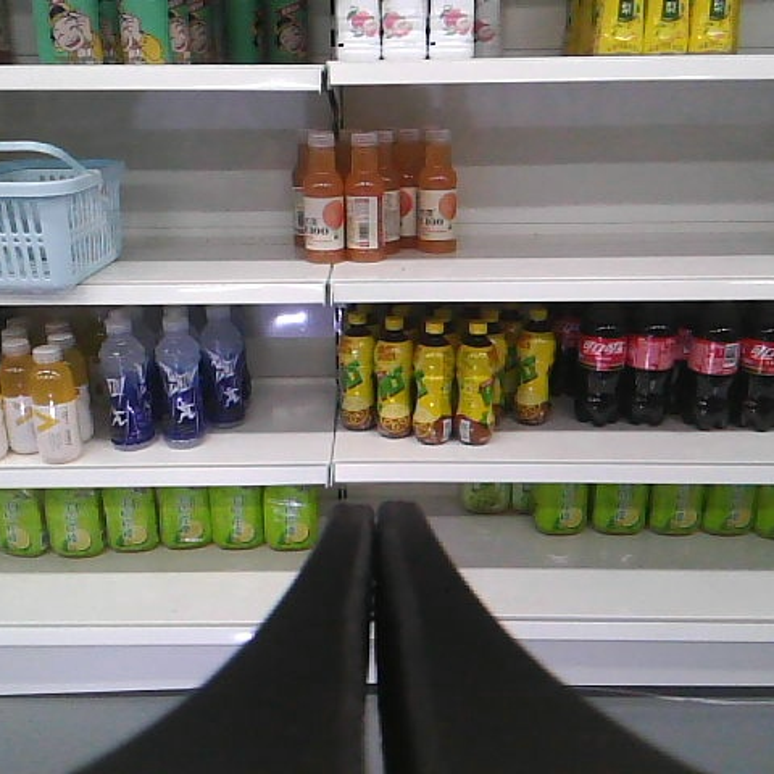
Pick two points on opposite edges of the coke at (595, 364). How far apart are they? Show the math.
Physical size ≈ 7.1 cm
Endpoints: (580, 363), (623, 366)
Size in the image = √((623 − 580)² + (366 − 363)²) = 43 px
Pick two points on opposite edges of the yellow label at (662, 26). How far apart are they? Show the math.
Physical size ≈ 5.8 cm
Endpoints: (645, 26), (687, 26)
Size in the image = 687 − 645 = 42 px
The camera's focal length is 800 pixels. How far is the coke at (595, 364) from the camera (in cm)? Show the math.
Distance from the camera = focal length × physical size ÷ size in the image = 800 × 7.1 ÷ 43 = 132.1 cm
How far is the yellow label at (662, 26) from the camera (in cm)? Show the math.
Distance from the camera = focal length × physical size ÷ size in the image = 800 × 5.8 ÷ 42 = 110.5 cm
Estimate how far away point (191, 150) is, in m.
1.44
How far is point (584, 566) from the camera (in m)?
1.42
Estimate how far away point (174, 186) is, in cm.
145.7
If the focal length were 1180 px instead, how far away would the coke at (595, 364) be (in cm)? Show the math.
Distance from the camera = focal length × physical size ÷ size in the image = 1180 × 7.1 ÷ 43 = 194.8 cm
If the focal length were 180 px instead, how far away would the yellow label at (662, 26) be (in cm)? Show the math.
Distance from the camera = focal length × physical size ÷ size in the image = 180 × 5.8 ÷ 42 = 24.9 cm
